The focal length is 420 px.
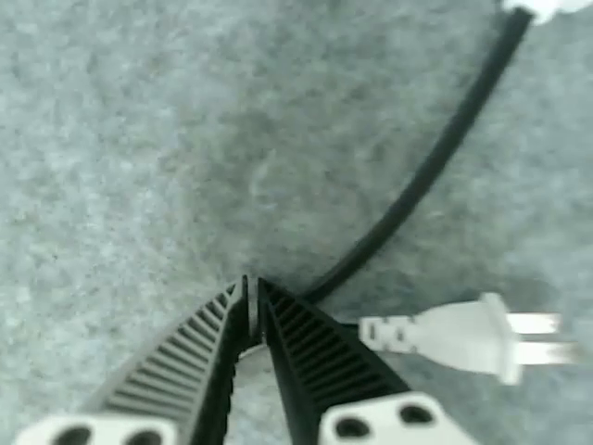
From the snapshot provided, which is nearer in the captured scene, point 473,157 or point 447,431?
point 447,431

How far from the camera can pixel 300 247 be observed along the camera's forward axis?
5.29 inches

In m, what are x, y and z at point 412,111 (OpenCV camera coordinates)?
(0.035, -0.033, 0.125)

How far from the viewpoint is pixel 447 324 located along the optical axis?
122 millimetres

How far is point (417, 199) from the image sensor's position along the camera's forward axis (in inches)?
4.98

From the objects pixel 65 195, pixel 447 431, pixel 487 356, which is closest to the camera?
pixel 447 431

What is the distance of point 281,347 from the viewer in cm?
10.0

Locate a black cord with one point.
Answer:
[417,185]

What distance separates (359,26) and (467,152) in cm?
4.8

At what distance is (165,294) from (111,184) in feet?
0.129

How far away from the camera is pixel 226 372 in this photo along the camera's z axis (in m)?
0.098

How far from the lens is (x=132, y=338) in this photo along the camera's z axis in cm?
14.3

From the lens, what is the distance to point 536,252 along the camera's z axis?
127 mm

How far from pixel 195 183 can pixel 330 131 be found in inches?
1.79

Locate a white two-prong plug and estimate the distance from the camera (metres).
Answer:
(454,336), 0.120 metres

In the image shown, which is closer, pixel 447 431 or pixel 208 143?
pixel 447 431

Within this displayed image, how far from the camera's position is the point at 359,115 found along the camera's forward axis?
0.126 meters

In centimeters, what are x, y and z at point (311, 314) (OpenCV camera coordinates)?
(0.4, 2.3, 10.8)

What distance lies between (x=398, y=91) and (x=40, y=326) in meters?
0.141
